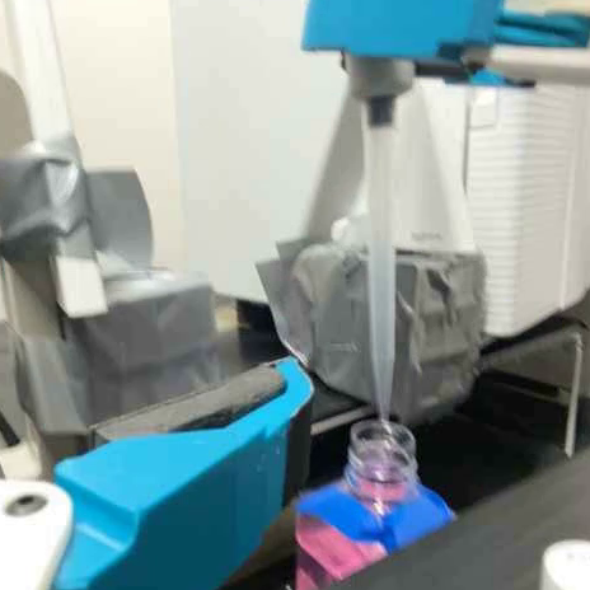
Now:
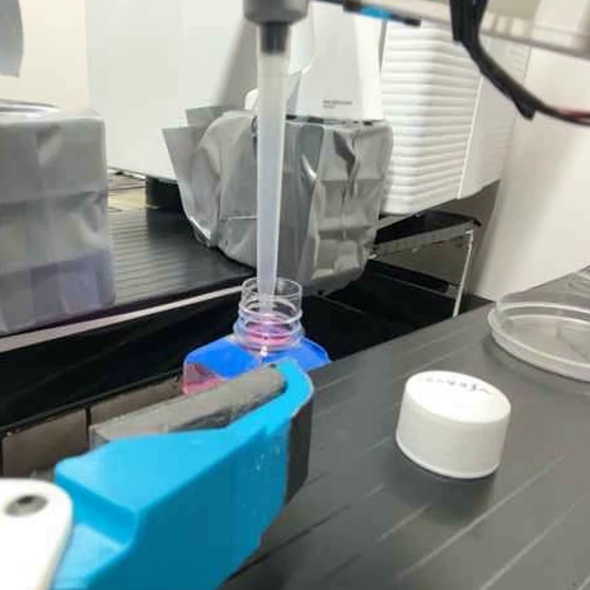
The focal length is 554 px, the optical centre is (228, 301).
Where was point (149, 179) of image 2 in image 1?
[240, 303]
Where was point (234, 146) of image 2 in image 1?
[327, 280]
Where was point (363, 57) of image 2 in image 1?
[449, 196]
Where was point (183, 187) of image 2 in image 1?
[276, 313]
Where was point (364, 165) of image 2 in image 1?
[460, 294]
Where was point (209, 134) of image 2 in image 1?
[300, 265]
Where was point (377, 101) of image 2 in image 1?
[466, 230]
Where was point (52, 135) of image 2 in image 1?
[170, 303]
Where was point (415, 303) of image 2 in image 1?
[523, 409]
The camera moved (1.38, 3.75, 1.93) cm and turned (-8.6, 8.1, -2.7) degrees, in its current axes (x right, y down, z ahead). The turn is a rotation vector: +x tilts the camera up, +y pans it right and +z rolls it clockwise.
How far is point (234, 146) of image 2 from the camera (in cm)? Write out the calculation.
Match in image 1: (327, 280)
Lens distortion: small
With the camera's turn undone = (327, 280) rotated by (8.6, -8.1, 2.7) degrees = (251, 199)
Disparity in y = 199 - 146 = 53 px
Pixels from centre = 199 - 301 = -102 px
Depth = (focal length * move down - pixels from centre * move ahead) / disparity = (554 * 3.75 - (-102) * 1.93) / 53 = (2077.5 - (-196.86)) / 53 = 2274.36 / 53 = 42.9 cm
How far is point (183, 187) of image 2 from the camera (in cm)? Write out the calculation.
Match in image 1: (276, 313)
Lens distortion: small
With the camera's turn undone = (276, 313) rotated by (8.6, -8.1, 2.7) degrees = (199, 230)
Disparity in y = 230 - 187 = 43 px
Pixels from centre = 230 - 301 = -71 px
Depth = (focal length * move down - pixels from centre * move ahead) / disparity = (554 * 3.75 - (-71) * 1.93) / 43 = (2077.5 - (-137.03)) / 43 = 2214.53 / 43 = 51.5 cm
